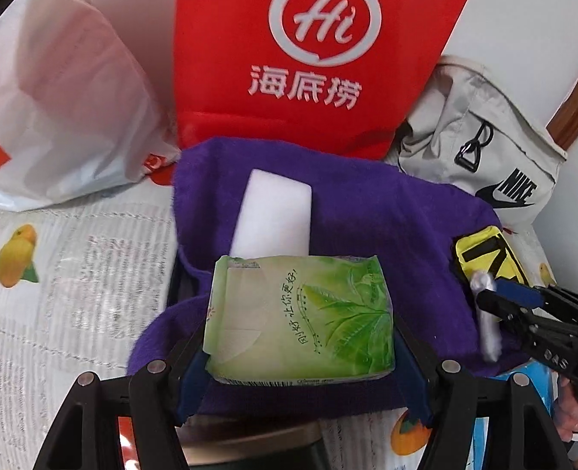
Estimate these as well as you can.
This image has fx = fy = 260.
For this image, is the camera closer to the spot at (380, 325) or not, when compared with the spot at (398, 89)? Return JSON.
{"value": true}

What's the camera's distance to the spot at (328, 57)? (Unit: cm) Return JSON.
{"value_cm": 17.5}

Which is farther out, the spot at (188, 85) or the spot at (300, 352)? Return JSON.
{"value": "spot at (188, 85)"}

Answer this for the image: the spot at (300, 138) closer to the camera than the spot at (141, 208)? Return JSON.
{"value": false}

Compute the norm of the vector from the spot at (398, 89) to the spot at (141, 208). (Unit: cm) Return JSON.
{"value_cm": 25.6}

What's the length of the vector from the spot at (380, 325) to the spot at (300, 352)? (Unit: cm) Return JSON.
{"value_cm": 3.2}

